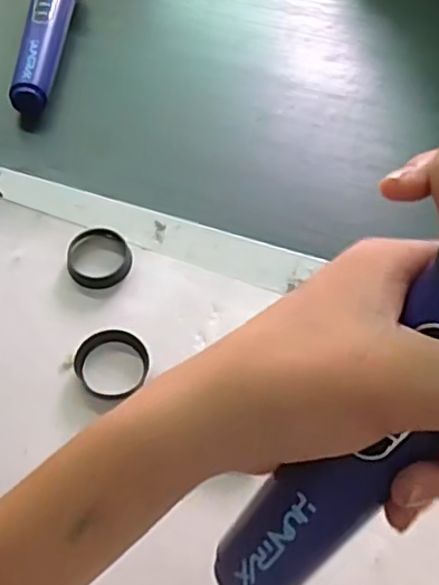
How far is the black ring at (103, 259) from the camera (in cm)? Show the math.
Edge pixels: (66, 259), (132, 259)
Real size ≈ 4.4 cm
Size in the image = 132 - 66 = 66 px
Focal length ≈ 660 px
Depth = focal length * real size / size in the image = 660 * 4.4 / 66 = 44.0 cm
